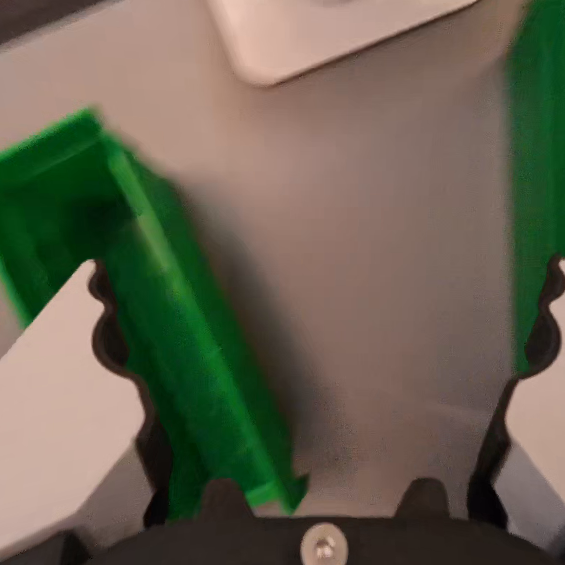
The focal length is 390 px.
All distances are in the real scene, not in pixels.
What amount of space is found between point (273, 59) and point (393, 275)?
20.8 cm

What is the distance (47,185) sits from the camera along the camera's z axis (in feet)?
1.006

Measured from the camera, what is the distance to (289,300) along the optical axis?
1.101ft

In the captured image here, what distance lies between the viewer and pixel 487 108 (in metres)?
0.299

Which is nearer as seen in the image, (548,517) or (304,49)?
(548,517)

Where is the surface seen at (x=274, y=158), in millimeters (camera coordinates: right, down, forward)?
(-4, -106, 334)

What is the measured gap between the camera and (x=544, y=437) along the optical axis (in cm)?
6.2

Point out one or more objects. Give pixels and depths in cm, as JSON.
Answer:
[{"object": "single green bin", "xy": [145, 297], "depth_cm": 36.0}, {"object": "grey counter", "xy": [345, 217], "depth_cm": 32.4}]

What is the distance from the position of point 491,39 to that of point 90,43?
13.53 inches

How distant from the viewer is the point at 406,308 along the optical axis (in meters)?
0.316

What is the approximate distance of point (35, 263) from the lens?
11.66 inches

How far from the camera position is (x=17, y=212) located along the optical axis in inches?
11.77

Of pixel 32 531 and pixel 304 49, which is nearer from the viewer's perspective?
pixel 32 531

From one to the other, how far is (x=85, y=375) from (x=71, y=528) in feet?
0.100

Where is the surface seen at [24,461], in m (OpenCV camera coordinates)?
(-0.041, 0.029, 0.069)

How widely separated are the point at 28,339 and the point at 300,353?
10.07 inches

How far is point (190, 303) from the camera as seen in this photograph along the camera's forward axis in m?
0.244
